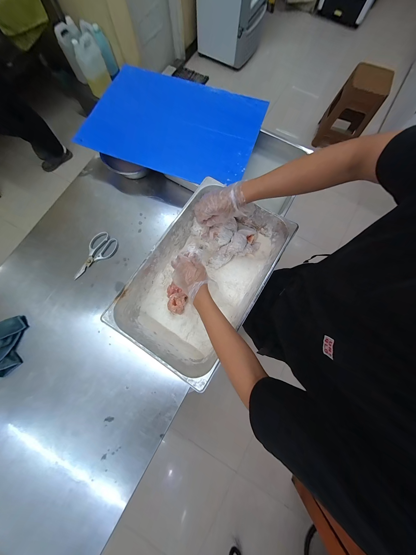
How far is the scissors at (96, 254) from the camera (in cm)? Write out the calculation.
Edge pixels: (74, 276), (118, 248)
True span across the view ≈ 18.8 cm
Apparent span = √((118 - 74)² + (276 - 248)²) = 52 px
Focal length ≈ 180 px
Depth = focal length · true span / apparent span = 180 · 18.8 / 52 = 65.1 cm
